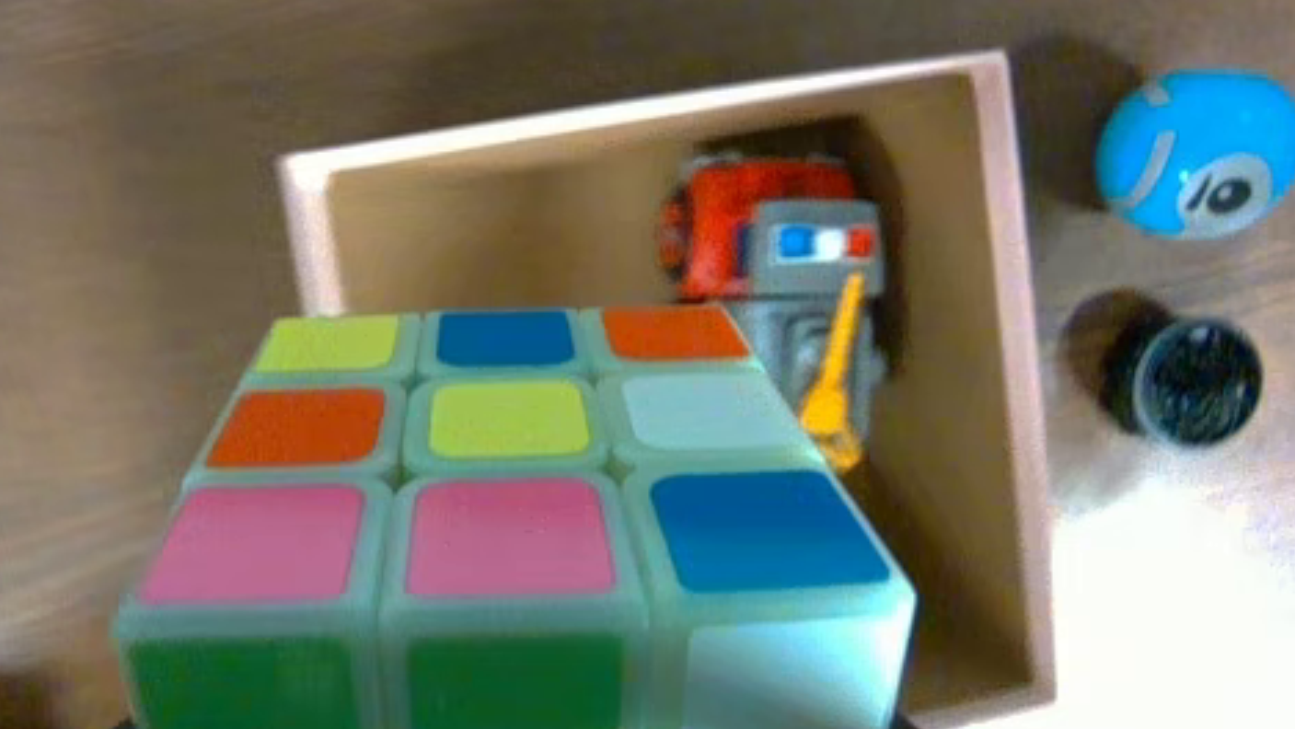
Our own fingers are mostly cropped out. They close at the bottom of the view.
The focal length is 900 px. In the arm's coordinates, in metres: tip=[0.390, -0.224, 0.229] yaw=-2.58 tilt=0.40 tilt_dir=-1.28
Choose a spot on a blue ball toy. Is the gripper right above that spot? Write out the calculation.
Blue ball toy: pixel (1208, 133)
Where the gripper would land: (512, 703)
Gap right in the picture ≈ 0.249 m
Gap up in the picture ≈ 0.105 m
Picture right, in the arm's axes = (cos(yaw), sin(yaw)) = (cos(-2.58), sin(-2.58)) = (-0.846, -0.533)
Picture up, in the arm's axes = (-sin(yaw), cos(yaw)) = (0.533, -0.846)
Move = gap right × picture right + gap up × picture up = 0.249 × (-0.846, -0.533) + 0.105 × (0.533, -0.846) = (-0.155, -0.222) m
Goal = tip + move = (0.390, -0.224) + (-0.155, -0.222) = (0.235, -0.446) m
Distance to move = √((-0.155)² + (-0.222)²) = 0.271 m
Lined up (within 0.02 m)? 0.271 ≥ 0.02, so no
